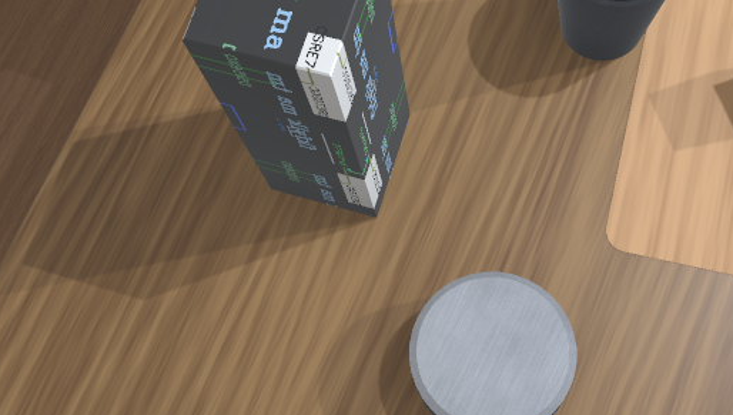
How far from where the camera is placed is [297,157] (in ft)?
1.681

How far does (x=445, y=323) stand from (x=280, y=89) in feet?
0.517

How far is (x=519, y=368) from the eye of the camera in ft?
1.648

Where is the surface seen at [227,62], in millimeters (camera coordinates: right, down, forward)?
(-57, -60, 420)

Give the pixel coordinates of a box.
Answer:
(304, 56)

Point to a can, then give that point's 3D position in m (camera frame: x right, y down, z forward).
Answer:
(492, 355), at (0.064, 0.075, 0.506)

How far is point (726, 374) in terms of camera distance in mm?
524

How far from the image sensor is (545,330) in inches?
19.96

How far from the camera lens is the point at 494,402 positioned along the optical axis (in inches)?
19.62

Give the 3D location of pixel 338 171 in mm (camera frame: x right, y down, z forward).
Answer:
(-14, -18, 513)

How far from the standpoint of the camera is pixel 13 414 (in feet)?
1.836

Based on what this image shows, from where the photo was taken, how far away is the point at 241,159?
1.946 ft

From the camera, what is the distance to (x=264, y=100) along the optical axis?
449 mm

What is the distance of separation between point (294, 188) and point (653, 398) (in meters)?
0.225
